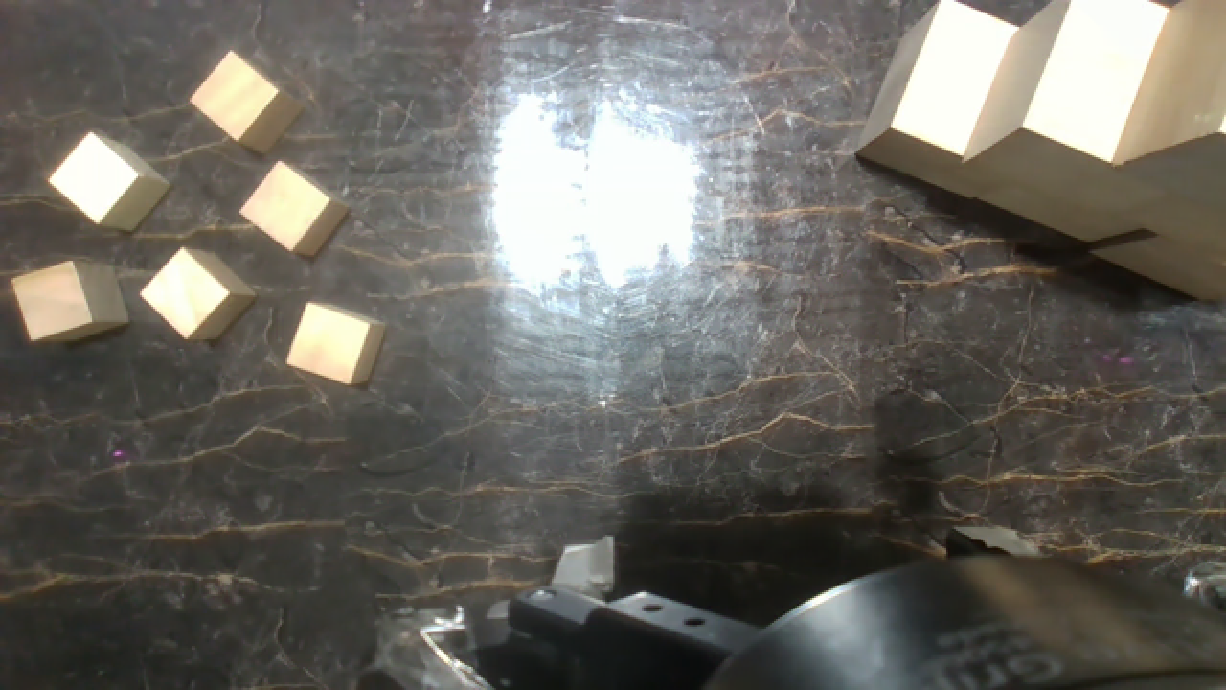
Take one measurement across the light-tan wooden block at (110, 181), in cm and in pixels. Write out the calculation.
Real span ≈ 3.5 cm
Edges: (85, 211), (134, 153)
Apparent span = √((134 - 85)² + (211 - 153)²) = 76 px
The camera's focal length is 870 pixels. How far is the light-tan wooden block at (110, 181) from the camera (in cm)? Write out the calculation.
Depth = focal length × real span / apparent span = 870 × 3.5 / 76 = 40.1 cm
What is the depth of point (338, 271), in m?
0.424
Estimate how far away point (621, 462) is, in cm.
42.5
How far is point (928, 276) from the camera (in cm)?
42.3
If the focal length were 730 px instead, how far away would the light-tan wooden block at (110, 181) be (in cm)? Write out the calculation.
Depth = focal length × real span / apparent span = 730 × 3.5 / 76 = 33.6 cm
